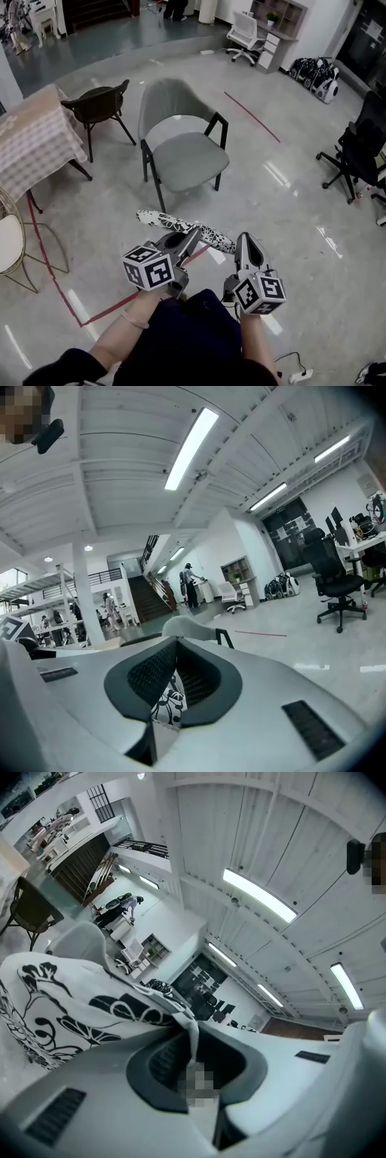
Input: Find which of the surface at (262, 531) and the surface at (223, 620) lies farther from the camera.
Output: the surface at (262, 531)
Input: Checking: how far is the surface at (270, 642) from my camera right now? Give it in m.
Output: 1.18 m
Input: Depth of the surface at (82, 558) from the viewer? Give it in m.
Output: 1.57 m
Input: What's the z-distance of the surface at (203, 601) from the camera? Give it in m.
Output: 4.18 m
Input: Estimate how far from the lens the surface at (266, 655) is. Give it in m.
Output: 1.00 m
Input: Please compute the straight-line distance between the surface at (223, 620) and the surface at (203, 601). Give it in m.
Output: 1.73 m
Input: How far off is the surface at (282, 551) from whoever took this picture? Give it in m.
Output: 3.91 m
